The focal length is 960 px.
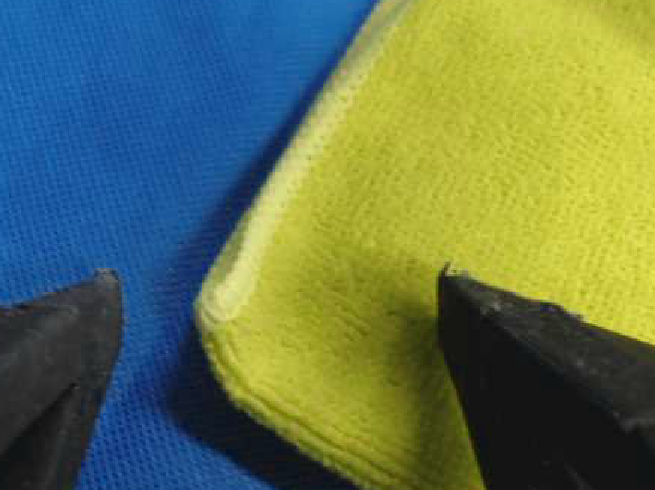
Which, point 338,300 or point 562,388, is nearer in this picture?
point 562,388

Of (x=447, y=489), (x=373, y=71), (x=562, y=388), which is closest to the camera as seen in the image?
(x=562, y=388)

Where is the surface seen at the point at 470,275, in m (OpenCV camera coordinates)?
(0.025, 0.005, 0.174)

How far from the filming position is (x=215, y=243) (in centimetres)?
17.3

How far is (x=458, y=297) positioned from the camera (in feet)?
0.496

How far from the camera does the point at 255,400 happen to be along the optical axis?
0.157 m

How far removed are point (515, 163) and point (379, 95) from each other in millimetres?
29

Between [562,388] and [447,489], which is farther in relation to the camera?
[447,489]

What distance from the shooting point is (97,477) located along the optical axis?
15.6cm

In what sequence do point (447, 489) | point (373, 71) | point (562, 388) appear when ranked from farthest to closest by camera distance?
point (373, 71), point (447, 489), point (562, 388)

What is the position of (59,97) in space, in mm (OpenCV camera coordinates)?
(-51, -28, 180)

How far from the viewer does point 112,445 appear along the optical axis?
15.8 centimetres

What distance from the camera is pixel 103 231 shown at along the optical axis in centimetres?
17.1

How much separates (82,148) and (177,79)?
2.3cm

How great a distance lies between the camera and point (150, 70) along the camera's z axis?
184mm

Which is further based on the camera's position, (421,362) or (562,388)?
(421,362)

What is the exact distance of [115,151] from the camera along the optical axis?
0.581ft

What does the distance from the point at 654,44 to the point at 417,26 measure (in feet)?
0.160

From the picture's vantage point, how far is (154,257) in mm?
170

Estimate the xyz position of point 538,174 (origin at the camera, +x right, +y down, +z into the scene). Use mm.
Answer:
(39, -13, 184)

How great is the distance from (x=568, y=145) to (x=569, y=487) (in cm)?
7.8

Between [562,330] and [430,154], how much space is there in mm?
63

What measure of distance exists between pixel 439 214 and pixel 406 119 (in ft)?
0.067
